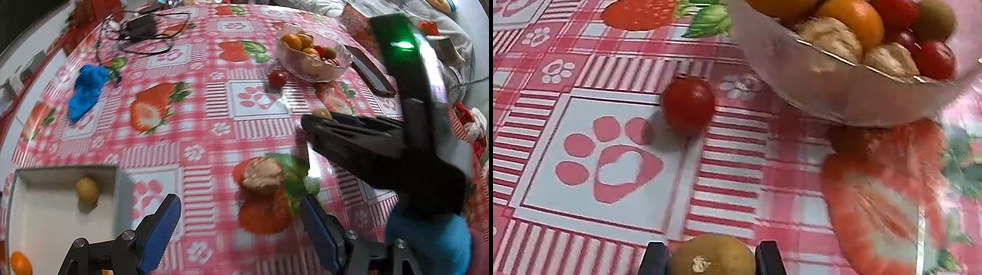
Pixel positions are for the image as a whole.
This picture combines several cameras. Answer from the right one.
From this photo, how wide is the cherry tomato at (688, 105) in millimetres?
22 millimeters
